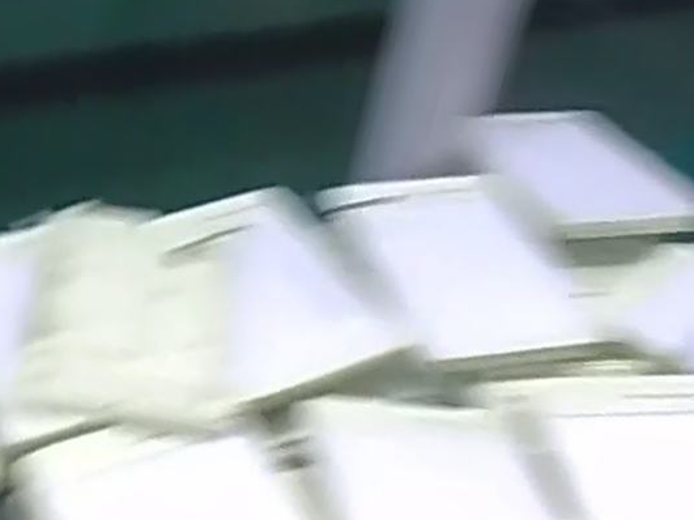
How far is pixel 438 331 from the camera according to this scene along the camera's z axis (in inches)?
20.53

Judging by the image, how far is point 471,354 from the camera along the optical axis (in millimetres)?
515

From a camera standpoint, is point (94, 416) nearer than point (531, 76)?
Yes

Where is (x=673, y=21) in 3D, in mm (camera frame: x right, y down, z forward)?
(267, -200, 957)

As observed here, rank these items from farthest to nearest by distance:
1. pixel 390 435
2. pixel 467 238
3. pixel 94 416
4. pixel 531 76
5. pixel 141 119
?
pixel 531 76 > pixel 141 119 > pixel 467 238 > pixel 390 435 > pixel 94 416

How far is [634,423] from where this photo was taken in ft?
1.637

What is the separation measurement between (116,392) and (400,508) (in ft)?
0.422

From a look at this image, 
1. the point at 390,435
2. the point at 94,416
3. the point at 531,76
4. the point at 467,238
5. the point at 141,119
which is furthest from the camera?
the point at 531,76

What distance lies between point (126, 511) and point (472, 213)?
27.6 cm

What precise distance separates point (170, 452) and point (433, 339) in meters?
0.154

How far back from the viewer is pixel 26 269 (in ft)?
1.540

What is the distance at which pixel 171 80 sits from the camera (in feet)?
2.848

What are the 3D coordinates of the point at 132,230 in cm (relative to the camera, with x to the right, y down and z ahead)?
(-10.8, -1.6, 50.8)

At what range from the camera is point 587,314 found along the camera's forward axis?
0.546 meters

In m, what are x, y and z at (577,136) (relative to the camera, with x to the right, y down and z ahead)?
(0.137, -0.075, 0.682)

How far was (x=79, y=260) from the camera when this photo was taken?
47.9 centimetres

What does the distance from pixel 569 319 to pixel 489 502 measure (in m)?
0.123

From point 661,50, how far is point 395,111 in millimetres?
430

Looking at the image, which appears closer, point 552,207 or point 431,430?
point 431,430

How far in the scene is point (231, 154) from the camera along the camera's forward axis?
2.940 ft

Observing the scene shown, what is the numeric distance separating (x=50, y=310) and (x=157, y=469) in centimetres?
9.2

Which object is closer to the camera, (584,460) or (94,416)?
(94,416)

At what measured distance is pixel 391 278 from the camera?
0.546 m
